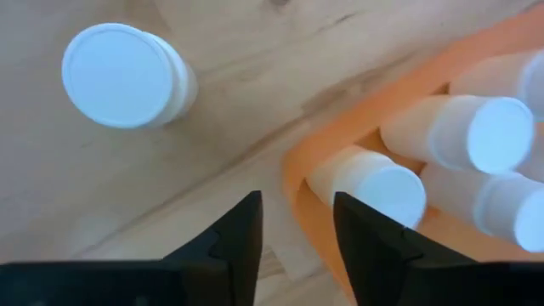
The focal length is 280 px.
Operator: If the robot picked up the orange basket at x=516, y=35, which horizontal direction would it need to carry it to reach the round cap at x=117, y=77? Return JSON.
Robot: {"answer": "left"}
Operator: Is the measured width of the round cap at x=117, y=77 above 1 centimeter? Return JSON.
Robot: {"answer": true}
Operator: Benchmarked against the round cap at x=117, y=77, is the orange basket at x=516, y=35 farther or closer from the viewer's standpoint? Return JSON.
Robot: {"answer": "farther"}
